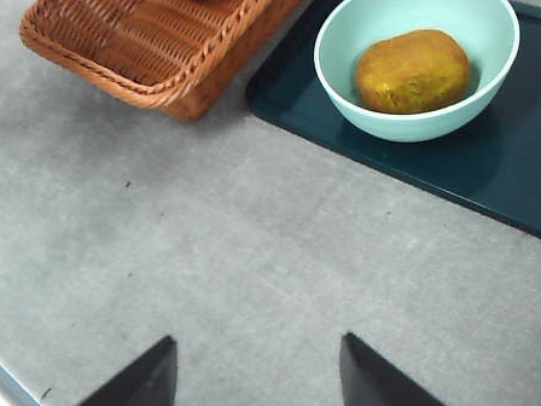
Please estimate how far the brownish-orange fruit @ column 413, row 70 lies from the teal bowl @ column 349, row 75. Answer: Approx. 4.9cm.
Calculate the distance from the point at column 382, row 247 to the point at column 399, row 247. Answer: Approx. 1.0cm.
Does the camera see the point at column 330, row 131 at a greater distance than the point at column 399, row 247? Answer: Yes.
